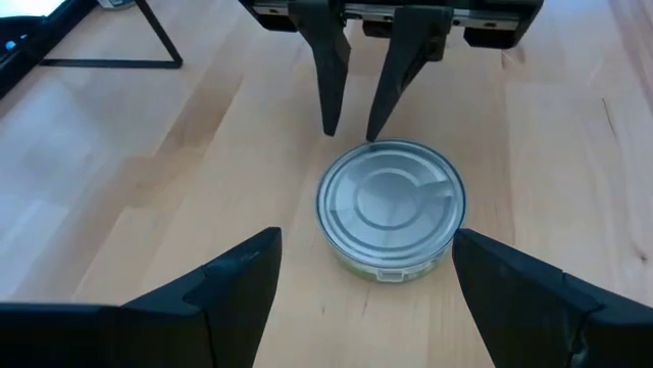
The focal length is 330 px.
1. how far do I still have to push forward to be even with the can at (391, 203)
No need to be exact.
~7 centimetres
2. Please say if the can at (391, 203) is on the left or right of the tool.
right
